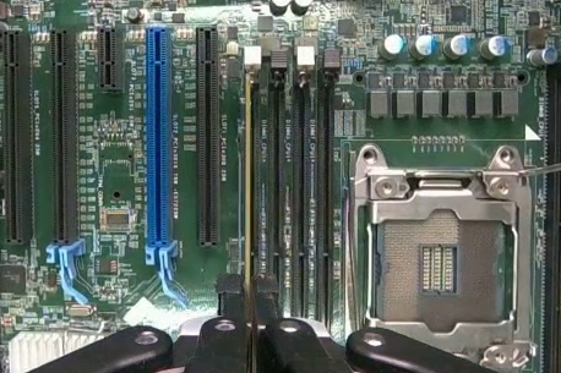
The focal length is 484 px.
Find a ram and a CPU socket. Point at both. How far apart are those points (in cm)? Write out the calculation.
Ram: pixel (249, 194), depth ≈ 19.7 cm
CPU socket: pixel (438, 256), depth ≈ 19.7 cm
Gap in the image plane ≈ 8.2 cm
Depth gap = 19.7 - 19.7 = 0.0 cm
Straight-line distance = sqrt(gap in the image plane^2 + depth gap^2) = sqrt(8.2^2 + 0.0^2) = 8.2 cm
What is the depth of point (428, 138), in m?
0.20
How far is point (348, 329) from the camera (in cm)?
20.0
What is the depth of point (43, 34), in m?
0.21
